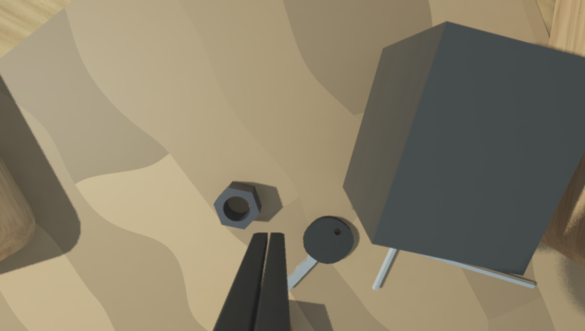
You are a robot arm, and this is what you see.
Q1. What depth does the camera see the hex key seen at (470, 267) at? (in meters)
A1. About 0.155 m.

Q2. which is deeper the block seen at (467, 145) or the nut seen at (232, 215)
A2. The nut.

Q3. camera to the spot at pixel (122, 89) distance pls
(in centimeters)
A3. About 13.5 cm.

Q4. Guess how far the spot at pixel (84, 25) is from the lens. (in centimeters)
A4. About 12.8 cm.

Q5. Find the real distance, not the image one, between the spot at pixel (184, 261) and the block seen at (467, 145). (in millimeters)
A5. About 142 mm.

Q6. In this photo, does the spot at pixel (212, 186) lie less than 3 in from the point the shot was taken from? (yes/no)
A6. No.

